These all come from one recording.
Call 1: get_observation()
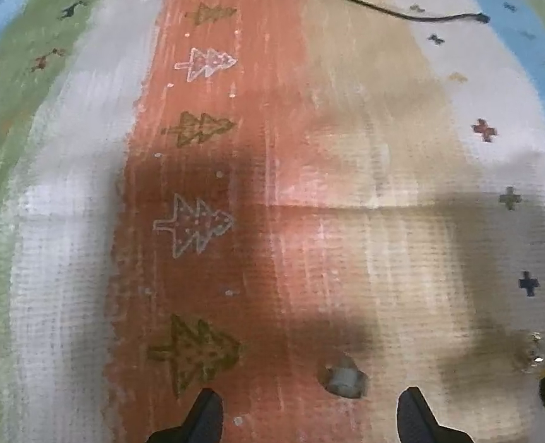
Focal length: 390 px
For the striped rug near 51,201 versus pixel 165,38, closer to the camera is the striped rug near 51,201.
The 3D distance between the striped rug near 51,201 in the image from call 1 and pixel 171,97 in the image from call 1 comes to 3.9 inches.
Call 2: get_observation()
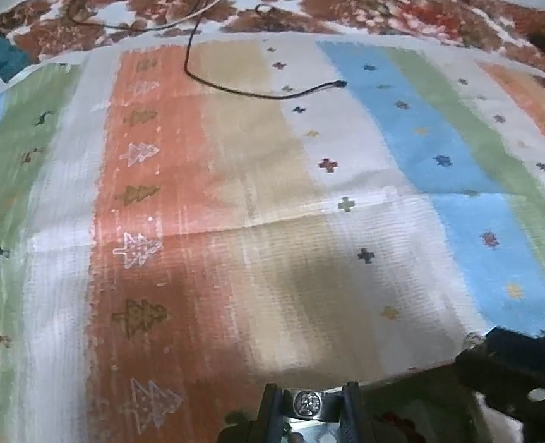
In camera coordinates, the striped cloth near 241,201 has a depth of 13.9 inches.
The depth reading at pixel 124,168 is 14.8 inches.
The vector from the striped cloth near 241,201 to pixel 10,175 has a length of 10.8 inches.
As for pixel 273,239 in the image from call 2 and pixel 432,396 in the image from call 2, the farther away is pixel 273,239 in the image from call 2.
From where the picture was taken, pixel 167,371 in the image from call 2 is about 9.5 inches away.
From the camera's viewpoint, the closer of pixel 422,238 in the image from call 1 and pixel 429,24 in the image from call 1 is pixel 422,238 in the image from call 1.
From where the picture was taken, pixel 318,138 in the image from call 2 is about 16.7 inches away.
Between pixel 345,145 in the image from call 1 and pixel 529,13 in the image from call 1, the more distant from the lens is pixel 529,13 in the image from call 1.
